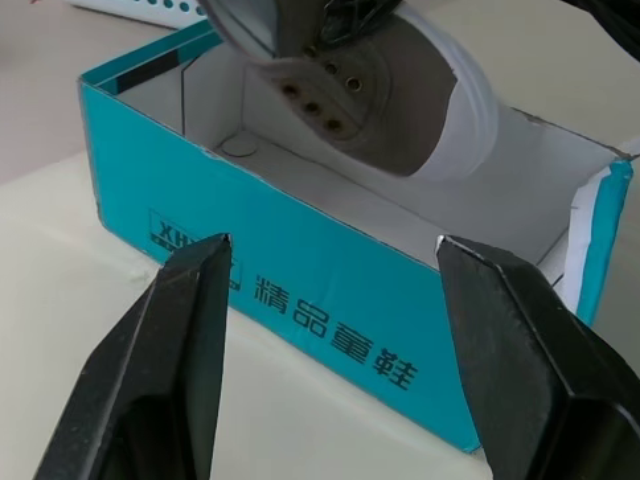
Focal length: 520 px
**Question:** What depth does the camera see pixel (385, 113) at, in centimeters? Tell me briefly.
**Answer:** The depth of pixel (385, 113) is 22.3 centimeters.

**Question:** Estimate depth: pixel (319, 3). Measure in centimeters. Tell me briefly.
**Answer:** From where the picture was taken, pixel (319, 3) is about 20.0 centimeters away.

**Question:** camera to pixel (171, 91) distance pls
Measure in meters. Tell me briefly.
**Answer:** From the viewpoint of this photo, pixel (171, 91) is 0.276 meters away.

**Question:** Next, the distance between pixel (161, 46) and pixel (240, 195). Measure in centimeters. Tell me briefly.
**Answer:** Straight-line distance, pixel (161, 46) to pixel (240, 195): 10.6 centimeters.

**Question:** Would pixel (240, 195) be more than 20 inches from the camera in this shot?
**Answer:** Nope

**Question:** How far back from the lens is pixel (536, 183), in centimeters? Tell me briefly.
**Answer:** The distance from the camera to pixel (536, 183) is 28.0 centimeters.

